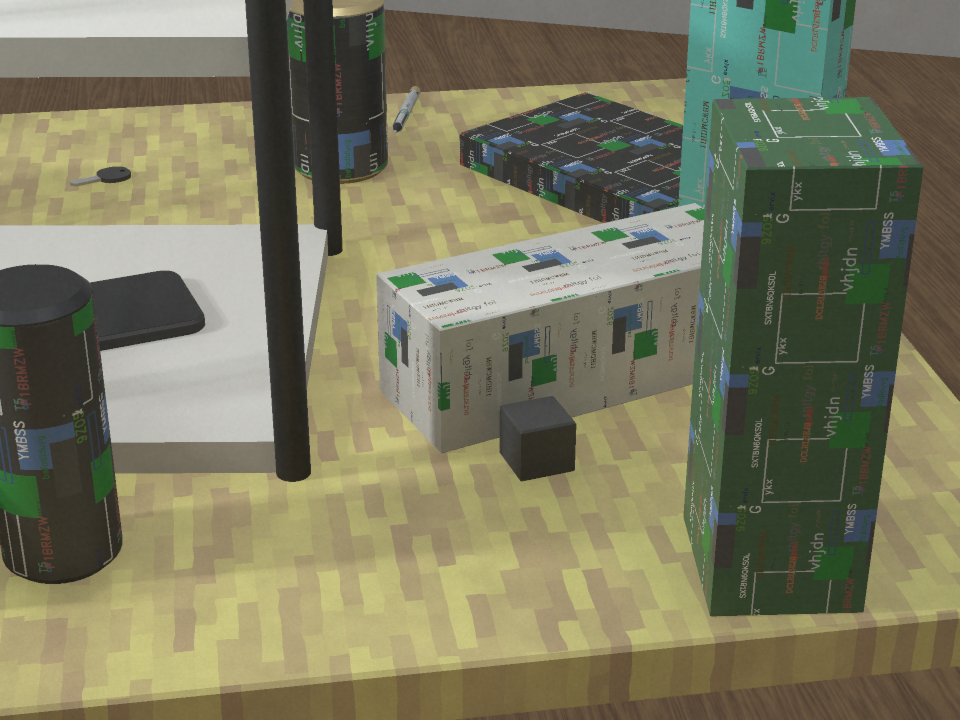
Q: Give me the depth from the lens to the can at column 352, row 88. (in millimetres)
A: 1113
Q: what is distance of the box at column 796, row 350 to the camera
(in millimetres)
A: 660
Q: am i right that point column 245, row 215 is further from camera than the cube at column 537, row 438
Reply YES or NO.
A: YES
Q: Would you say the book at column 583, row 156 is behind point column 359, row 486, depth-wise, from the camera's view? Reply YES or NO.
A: YES
